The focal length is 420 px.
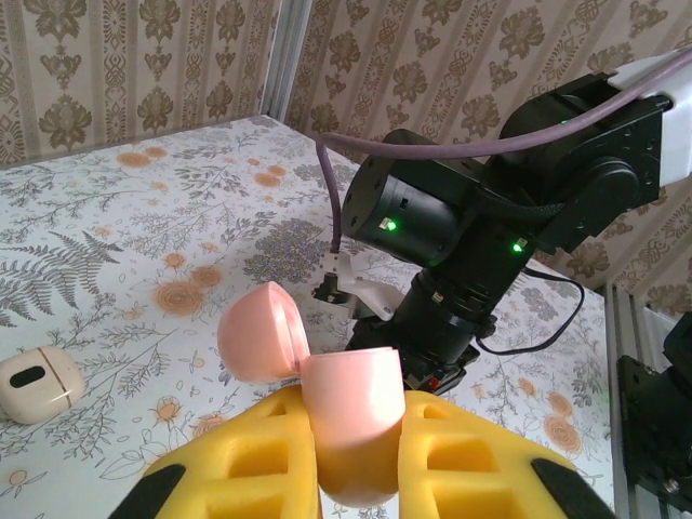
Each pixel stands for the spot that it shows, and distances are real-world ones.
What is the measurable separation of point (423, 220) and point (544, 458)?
0.188m

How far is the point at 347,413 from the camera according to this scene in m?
0.074

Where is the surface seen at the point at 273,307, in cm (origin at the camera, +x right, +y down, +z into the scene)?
(-1.5, 0.9, 8.1)

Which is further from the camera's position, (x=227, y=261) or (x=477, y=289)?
(x=227, y=261)

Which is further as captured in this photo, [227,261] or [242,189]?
[242,189]

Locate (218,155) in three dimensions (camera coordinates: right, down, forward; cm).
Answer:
(-20.2, -16.2, 64.8)

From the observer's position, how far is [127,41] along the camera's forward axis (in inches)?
21.85

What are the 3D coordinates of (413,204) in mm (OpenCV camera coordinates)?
(36, -31, 238)

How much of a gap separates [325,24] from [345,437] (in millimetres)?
847

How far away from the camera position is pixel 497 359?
477 mm

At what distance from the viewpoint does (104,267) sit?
401 mm

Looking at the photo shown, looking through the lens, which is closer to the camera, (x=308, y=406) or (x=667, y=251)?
(x=308, y=406)

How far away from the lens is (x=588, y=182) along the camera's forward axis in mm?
215

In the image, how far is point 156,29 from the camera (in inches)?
22.91

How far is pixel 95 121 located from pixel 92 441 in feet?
1.530

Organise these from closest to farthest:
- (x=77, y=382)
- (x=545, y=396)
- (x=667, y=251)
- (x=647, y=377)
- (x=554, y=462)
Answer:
(x=554, y=462) < (x=77, y=382) < (x=545, y=396) < (x=647, y=377) < (x=667, y=251)

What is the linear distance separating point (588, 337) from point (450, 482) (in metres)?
0.605

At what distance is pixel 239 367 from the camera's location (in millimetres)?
85

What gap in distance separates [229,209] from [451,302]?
14.16 inches

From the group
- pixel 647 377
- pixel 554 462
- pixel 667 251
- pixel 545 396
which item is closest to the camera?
pixel 554 462

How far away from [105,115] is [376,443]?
0.659 m

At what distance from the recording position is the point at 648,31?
0.575 metres

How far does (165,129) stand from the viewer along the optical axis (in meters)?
0.691
